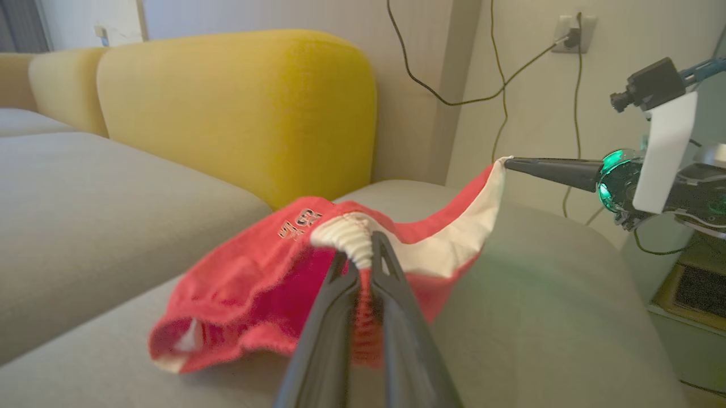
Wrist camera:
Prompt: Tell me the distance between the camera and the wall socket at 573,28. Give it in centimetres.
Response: 67.2 cm.

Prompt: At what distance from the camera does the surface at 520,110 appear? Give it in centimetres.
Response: 79.9 cm.

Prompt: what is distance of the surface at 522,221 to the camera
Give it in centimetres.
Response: 48.6 cm.

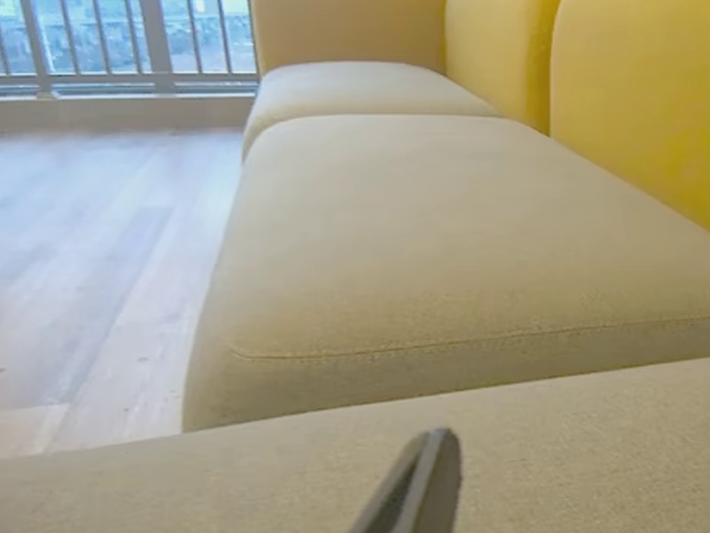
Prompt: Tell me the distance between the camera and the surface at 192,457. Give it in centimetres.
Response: 41.1 cm.

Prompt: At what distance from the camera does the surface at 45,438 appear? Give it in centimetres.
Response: 125.4 cm.

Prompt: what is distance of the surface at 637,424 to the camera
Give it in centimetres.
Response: 37.7 cm.

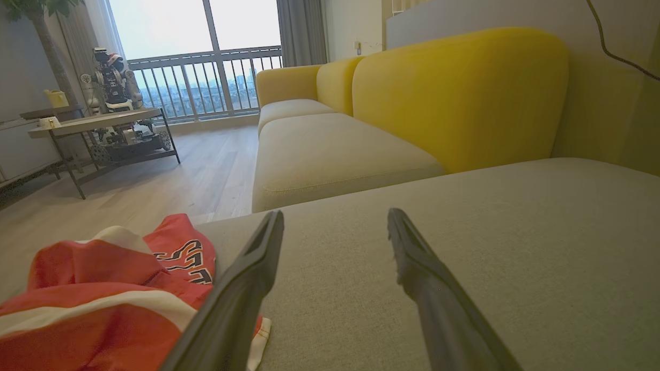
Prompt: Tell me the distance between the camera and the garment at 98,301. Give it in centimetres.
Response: 17.9 cm.

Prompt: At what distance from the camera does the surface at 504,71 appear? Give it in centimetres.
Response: 65.1 cm.

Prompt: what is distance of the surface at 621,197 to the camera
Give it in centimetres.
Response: 40.2 cm.

